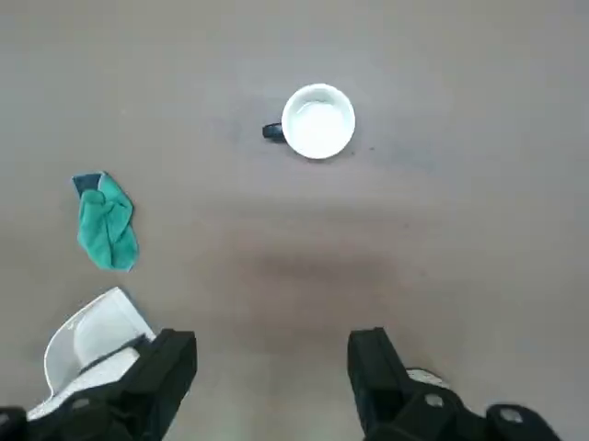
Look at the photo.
camera range to the cloth at (107,222) = 56.2 cm.
point (568,192) z-depth = 55.7 cm.
lens-to-point (326,145) distance = 53.3 cm.
point (279,200) camera depth = 57.3 cm.
